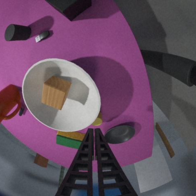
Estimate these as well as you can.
For the USB stick at pixel [42, 35] versus the bowl at pixel [76, 101], the deeper object is the bowl.
The straight-line distance between the cylinder at pixel [98, 120] and the sponge at pixel [70, 139] is 11.2 centimetres.
The actual distance between the block at pixel [70, 7] and the USB stick at pixel [42, 35] is close to 8.2 centimetres.
The spot at pixel [166, 33] has a depth from the camera of 27.3 centimetres.
Relative to the camera, the spot at pixel [118, 94] sits at a depth of 20.1 centimetres.
